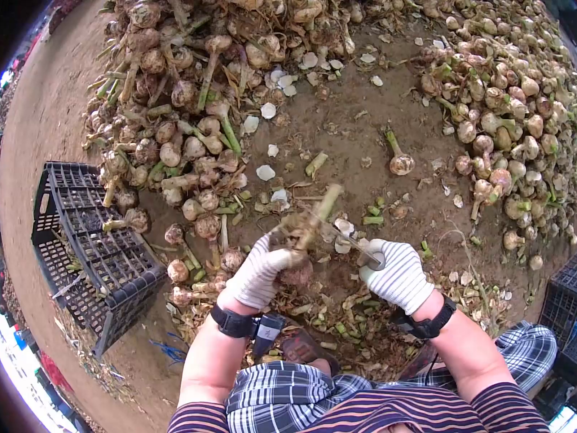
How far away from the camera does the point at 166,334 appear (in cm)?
53.2

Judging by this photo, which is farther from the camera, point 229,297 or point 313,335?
point 313,335

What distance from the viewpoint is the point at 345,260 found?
1.471ft

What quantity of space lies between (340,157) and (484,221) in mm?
428

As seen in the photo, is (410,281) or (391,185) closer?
(410,281)

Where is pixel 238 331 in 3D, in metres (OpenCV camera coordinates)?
(-0.071, 0.155, 0.270)

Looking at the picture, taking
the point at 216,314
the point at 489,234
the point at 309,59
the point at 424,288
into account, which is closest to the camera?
the point at 424,288

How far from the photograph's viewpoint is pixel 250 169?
17.87 inches

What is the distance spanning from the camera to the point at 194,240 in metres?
0.481

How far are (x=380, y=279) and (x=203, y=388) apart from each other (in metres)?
0.286

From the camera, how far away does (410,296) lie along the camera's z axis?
0.798 ft

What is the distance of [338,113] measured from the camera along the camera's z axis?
42.3 cm

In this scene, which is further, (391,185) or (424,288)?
(391,185)

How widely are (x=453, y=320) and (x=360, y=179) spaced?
1.034ft

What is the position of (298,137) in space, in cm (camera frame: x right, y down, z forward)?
(1.8, -15.9, 43.0)

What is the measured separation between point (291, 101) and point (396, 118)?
23.0 centimetres

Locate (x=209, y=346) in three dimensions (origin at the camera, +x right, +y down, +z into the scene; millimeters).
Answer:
(-114, 177, 256)

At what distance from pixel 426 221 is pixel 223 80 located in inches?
20.31

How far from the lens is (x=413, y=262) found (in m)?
0.257

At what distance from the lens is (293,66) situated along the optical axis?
15.99 inches

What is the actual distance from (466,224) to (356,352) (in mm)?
432

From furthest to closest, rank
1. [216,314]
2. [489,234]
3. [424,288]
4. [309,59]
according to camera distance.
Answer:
[489,234] > [309,59] > [216,314] > [424,288]

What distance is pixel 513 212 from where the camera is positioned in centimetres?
36.4
